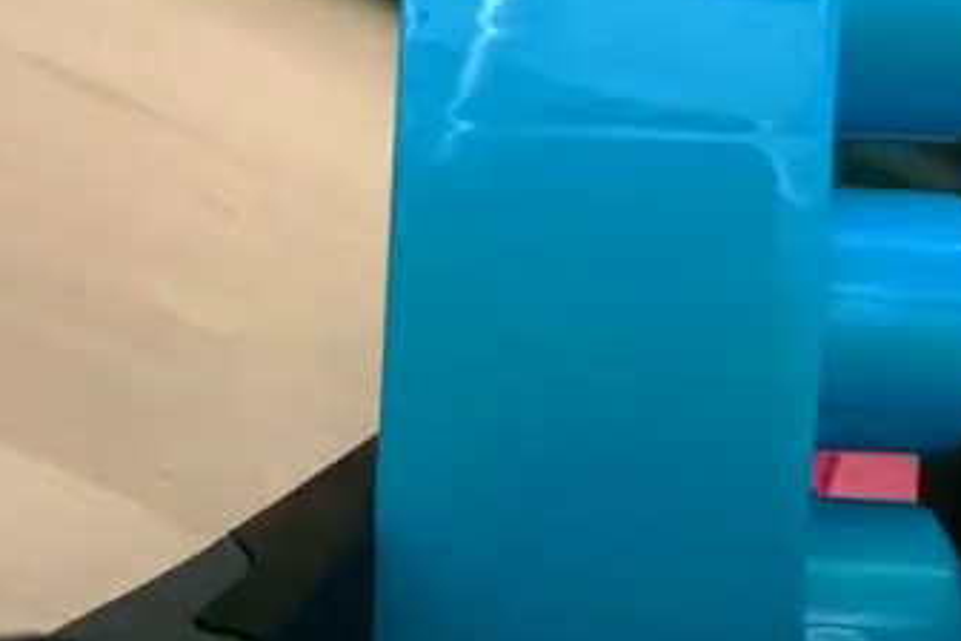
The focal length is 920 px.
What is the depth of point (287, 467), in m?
0.246
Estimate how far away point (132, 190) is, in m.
0.261
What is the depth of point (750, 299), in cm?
7.4
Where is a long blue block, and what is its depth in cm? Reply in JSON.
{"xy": [619, 293], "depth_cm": 7.4}
